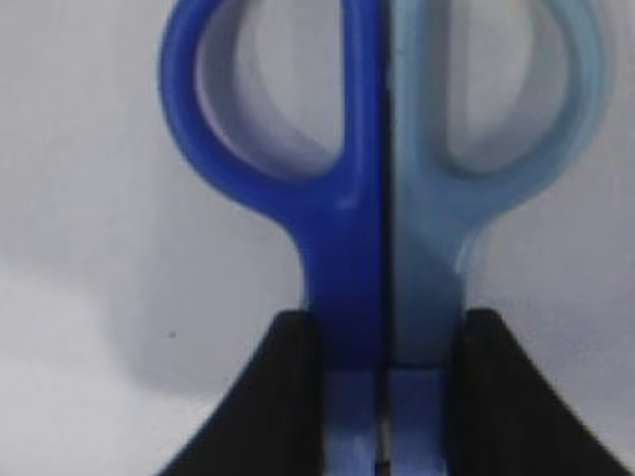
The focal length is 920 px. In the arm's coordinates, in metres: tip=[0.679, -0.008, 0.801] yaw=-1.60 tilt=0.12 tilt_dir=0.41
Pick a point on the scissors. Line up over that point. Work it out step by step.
Scissors: at (386, 145)
Going straight down, the gripper lands at: (380, 337)
Error right in the image ≈ 0.001 m
Error up in the image ≈ 0.027 m
Image right, in the arm's axes = (cos(yaw), sin(yaw)) = (cos(-1.60), sin(-1.60)) = (-0.029, -1.000)
Image up, in the arm's axes = (-sin(yaw), cos(yaw)) = (1.000, -0.029)
Move = error right · image right + error up · image up = 0.001 · (-0.029, -1.000) + 0.027 · (1.000, -0.029) = (0.027, -0.002) m
New position = tip + move = (0.679, -0.008) + (0.027, -0.002) = (0.706, -0.010) m
Length of the move = √(0.027² + (-0.002)²) = 0.027 m
Lined up already (within 0.02 m)? 0.027 ≥ 0.02, so no
